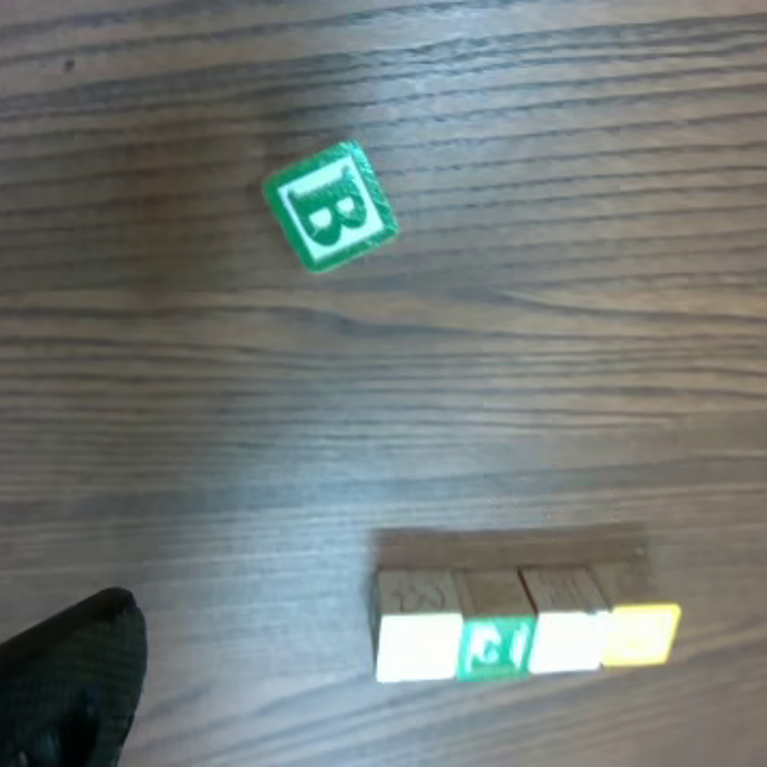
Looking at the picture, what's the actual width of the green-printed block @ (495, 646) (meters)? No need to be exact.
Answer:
about 0.03 m
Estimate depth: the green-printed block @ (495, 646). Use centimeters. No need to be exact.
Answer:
about 27 cm
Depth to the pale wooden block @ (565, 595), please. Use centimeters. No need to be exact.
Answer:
about 28 cm
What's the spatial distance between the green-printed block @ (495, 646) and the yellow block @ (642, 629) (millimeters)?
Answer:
about 62 mm
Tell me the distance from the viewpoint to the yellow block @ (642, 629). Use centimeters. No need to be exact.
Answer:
about 28 cm
